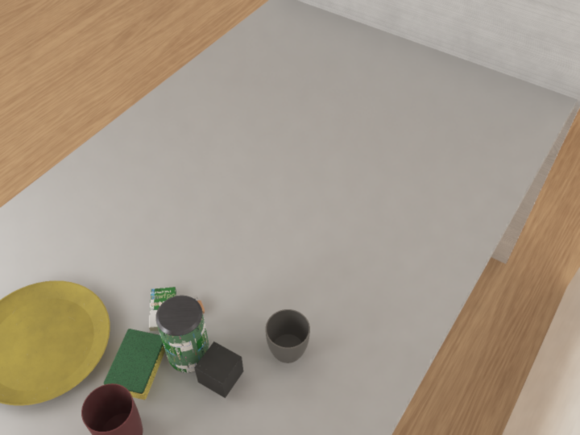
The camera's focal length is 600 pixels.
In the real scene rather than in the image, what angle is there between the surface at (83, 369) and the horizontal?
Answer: around 22°
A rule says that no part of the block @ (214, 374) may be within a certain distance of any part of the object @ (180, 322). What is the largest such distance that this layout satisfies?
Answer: around 0.006m
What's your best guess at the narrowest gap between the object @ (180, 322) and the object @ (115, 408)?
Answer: around 0.084m
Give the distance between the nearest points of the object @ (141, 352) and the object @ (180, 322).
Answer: around 0.005m
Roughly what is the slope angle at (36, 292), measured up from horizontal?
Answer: around 23°
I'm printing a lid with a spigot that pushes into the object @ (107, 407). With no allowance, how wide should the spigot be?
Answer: around 0.065m
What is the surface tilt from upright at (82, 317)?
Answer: around 90°
